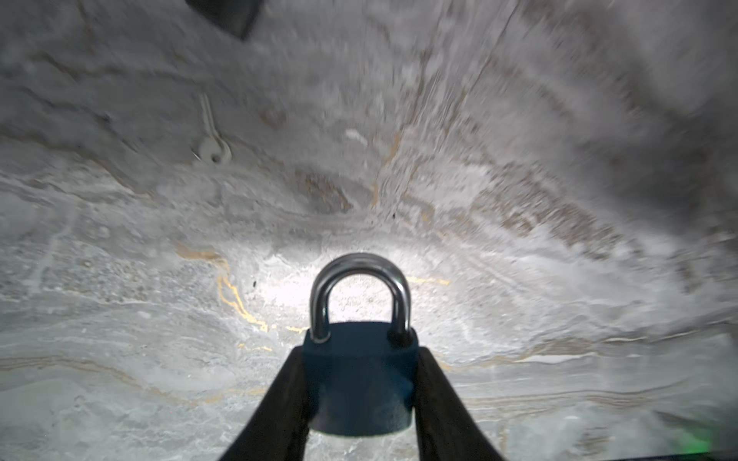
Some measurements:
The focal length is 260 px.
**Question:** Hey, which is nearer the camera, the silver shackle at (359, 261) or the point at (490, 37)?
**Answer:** the silver shackle at (359, 261)

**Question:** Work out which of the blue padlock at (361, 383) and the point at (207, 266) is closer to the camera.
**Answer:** the blue padlock at (361, 383)

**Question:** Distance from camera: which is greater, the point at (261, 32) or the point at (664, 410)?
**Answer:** the point at (664, 410)

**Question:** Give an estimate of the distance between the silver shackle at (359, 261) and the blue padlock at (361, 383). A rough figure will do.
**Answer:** 3 cm

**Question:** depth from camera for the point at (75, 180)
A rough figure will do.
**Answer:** 15 cm

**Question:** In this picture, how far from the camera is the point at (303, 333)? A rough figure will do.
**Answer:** 18 cm

